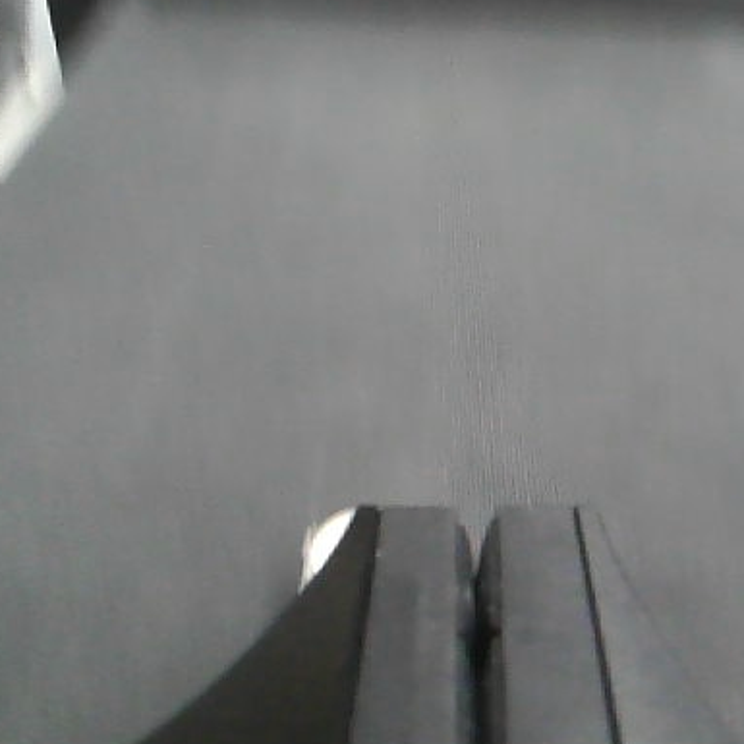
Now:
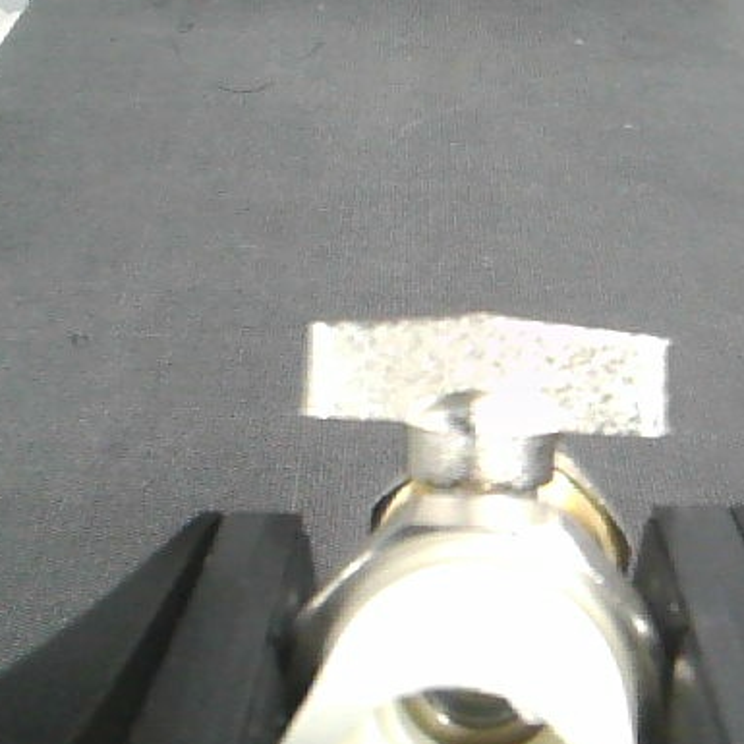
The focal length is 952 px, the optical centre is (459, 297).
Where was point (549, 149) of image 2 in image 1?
[550, 193]
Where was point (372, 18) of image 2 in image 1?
[389, 83]
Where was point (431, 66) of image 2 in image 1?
[443, 123]
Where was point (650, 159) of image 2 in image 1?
[642, 201]
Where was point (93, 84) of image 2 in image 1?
[138, 140]
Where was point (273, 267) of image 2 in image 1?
[300, 292]
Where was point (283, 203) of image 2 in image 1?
[309, 239]
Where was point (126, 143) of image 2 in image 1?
[168, 190]
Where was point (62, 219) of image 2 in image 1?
[112, 253]
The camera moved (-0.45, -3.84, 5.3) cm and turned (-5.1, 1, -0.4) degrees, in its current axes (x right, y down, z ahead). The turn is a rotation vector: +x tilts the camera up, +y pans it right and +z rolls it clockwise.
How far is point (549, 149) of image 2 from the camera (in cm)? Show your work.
Match in image 1: (550, 193)
Lens distortion: small
With the camera's turn undone = (550, 193) rotated by (5.1, -1, 0.4) degrees = (535, 107)
Disparity in y = 107 - 149 = -42 px
Pixels from centre = 107 - 297 = -190 px
Depth = (focal length × move down - pixels from centre × move ahead) / disparity = (952 × (-3.84) - (-190) × 5.3) / (-42) = (-3655.68 - (-1007)) / (-42) = -2648.68 / (-42) = 63.1 cm
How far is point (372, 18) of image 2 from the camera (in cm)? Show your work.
Match in image 1: (389, 83)
Lens distortion: small
With the camera's turn undone = (389, 83) rotated by (5.1, -1, 0.4) degrees = (372, -9)
Disparity in y = -9 - 18 = -27 px
Pixels from centre = -9 - 297 = -306 px
Depth = (focal length × move down - pixels from centre × move ahead) / disparity = (952 × (-3.84) - (-306) × 5.3) / (-27) = (-3655.68 - (-1621.8)) / (-27) = -2033.88 / (-27) = 75.3 cm
